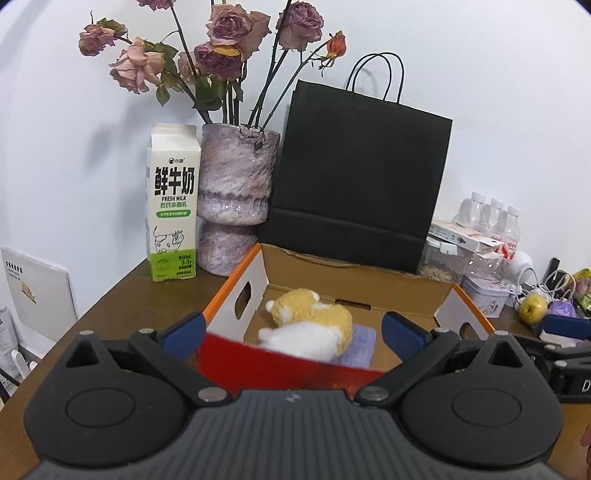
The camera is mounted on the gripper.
### closer one? point (x=494, y=265) / point (x=255, y=316)
point (x=255, y=316)

### From the camera, how far is point (x=512, y=147) in metres? No need to be exact.
about 0.46 metres

### Please tell me the depth of point (x=436, y=332) as seen from the camera. Report lengths in metres. No need to be exact.
about 0.10 metres

### Give an estimate of the distance between point (x=494, y=265) and point (x=239, y=229). Report lengths in metres. No need to be exact.
about 0.54 metres

### Which one is deeper in the image, point (x=87, y=253) or point (x=239, y=229)?
point (x=87, y=253)

### What's the z-distance of point (x=313, y=276) from the camera in metres? No need to be exact.
about 0.42 metres

### How long would a straight line from point (x=512, y=147) to point (x=436, y=332) be in metres? No need to be exact.
about 0.63 metres

